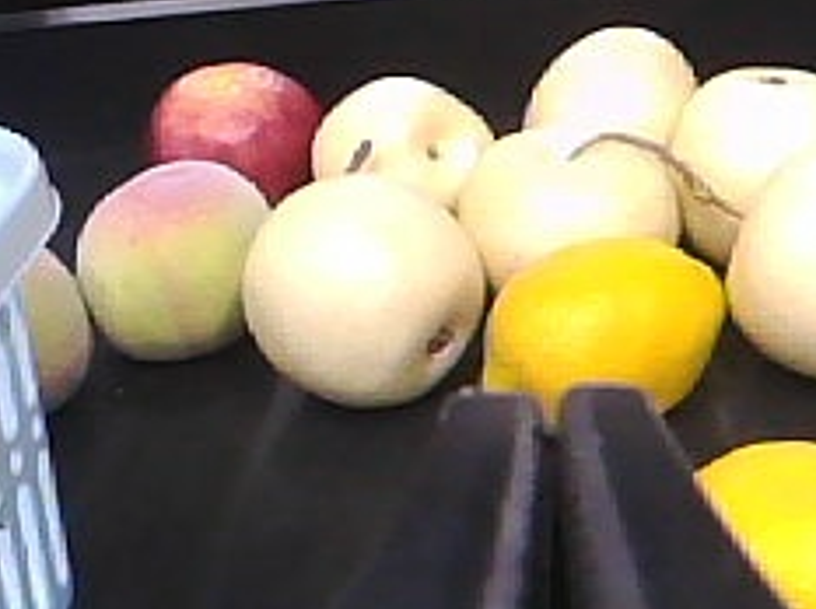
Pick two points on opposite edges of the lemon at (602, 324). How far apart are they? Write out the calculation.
Physical span ≈ 8.2 cm
Opposite edges: (483, 328), (724, 321)
Apparent span = √((724 - 483)² + (328 - 321)²) = 241 px
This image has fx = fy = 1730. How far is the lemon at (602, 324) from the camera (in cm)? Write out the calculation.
Distance from the camera = focal length · physical span / apparent span = 1730 · 8.2 / 241 = 58.9 cm
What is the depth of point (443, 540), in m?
0.093
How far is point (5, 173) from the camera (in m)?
0.489
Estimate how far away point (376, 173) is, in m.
0.636
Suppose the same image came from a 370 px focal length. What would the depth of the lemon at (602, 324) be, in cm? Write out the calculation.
Distance from the camera = focal length · physical span / apparent span = 370 · 8.2 / 241 = 12.6 cm
